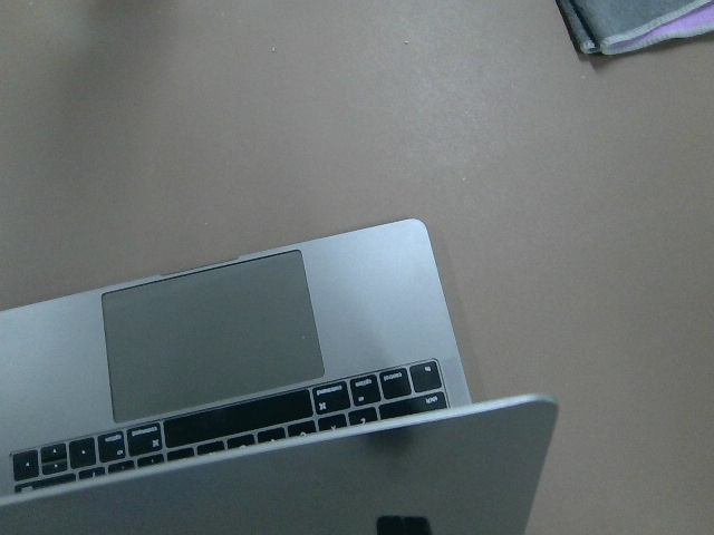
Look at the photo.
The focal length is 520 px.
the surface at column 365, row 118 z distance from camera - 0.370 m
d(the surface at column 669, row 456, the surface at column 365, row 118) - 0.292 m
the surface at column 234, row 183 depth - 0.365 m
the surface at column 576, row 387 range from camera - 0.320 m
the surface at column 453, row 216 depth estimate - 0.350 m
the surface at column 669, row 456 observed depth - 0.308 m
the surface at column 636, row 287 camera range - 0.331 m
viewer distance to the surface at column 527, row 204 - 0.348 m
